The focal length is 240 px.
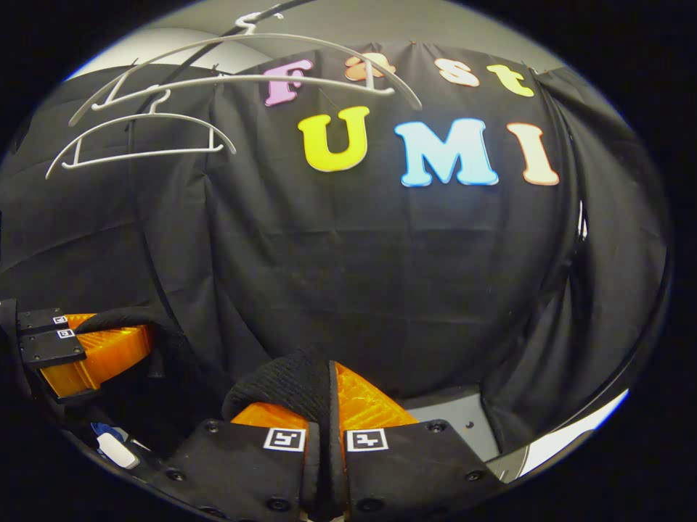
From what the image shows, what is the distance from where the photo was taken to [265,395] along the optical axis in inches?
3.39

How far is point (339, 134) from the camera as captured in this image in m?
0.772

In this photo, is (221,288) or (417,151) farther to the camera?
(221,288)

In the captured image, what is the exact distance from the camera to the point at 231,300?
0.990 meters

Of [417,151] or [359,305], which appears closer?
[417,151]

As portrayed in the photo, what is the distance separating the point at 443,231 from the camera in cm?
75.5

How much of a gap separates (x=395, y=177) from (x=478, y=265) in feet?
1.507

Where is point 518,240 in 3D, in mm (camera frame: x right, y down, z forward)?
(618, -88, 679)

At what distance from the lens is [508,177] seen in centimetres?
63.8

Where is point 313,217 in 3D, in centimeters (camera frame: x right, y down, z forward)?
(-13.0, -18.8, 85.2)

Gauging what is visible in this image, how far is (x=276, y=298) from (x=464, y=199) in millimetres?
859

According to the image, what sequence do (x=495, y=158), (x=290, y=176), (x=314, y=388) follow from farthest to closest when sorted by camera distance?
(x=290, y=176), (x=495, y=158), (x=314, y=388)

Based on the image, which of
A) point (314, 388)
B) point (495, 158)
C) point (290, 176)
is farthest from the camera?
point (290, 176)

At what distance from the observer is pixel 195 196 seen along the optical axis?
0.851 meters

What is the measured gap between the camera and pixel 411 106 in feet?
2.223

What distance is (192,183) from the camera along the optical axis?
32.24 inches

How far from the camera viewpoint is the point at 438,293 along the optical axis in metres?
0.799

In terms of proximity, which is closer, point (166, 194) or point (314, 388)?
point (314, 388)

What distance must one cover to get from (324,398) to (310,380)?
14 millimetres

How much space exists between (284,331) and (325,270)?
383 millimetres

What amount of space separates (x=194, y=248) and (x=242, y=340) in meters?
0.543

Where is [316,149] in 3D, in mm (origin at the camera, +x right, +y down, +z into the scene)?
(-109, -478, 782)

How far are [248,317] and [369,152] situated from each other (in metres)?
0.953
